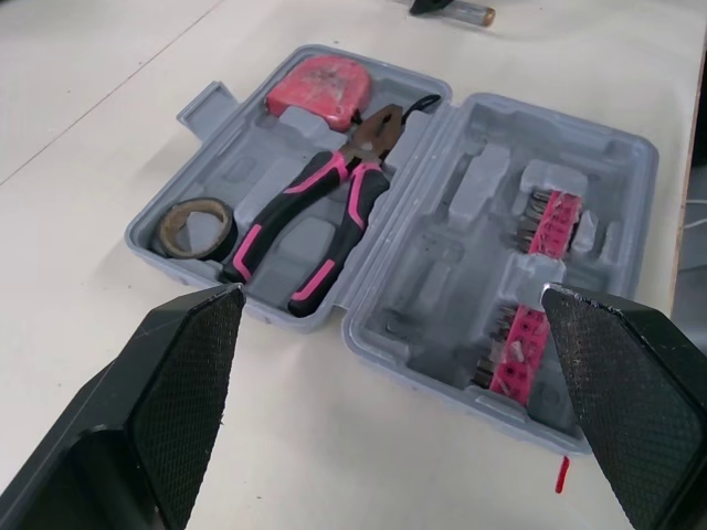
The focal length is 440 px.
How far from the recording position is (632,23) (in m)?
0.36

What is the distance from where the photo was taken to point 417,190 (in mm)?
244

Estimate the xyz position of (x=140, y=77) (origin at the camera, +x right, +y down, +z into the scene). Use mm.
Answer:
(-166, -142, 332)

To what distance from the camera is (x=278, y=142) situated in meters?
0.28

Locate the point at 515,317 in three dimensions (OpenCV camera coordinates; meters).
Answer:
(0.077, 0.027, 0.208)

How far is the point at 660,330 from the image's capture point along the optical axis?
7.1 cm

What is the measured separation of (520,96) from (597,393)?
0.28 metres

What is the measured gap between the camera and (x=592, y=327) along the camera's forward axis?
83 millimetres

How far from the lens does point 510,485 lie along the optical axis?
0.18 metres

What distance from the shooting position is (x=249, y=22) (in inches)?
14.56

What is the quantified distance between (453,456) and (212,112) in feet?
0.78

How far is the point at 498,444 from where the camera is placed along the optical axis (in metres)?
0.19

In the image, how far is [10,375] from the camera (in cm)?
20.7

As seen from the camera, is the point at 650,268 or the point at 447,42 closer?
the point at 650,268

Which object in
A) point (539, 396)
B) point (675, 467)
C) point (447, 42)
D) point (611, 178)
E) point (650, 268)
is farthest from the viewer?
point (447, 42)

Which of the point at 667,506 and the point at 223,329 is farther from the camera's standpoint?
the point at 223,329

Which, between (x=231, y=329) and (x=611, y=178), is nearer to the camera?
(x=231, y=329)

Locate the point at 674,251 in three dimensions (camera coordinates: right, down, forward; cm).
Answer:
(18.0, -0.6, 24.2)

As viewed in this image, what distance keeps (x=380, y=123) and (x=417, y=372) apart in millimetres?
164

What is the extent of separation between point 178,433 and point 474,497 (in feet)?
0.51

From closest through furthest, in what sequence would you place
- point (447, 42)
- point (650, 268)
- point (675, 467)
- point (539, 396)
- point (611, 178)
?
point (675, 467)
point (539, 396)
point (650, 268)
point (611, 178)
point (447, 42)

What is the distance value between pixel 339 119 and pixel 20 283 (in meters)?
0.21

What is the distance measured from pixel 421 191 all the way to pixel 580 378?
0.17 metres
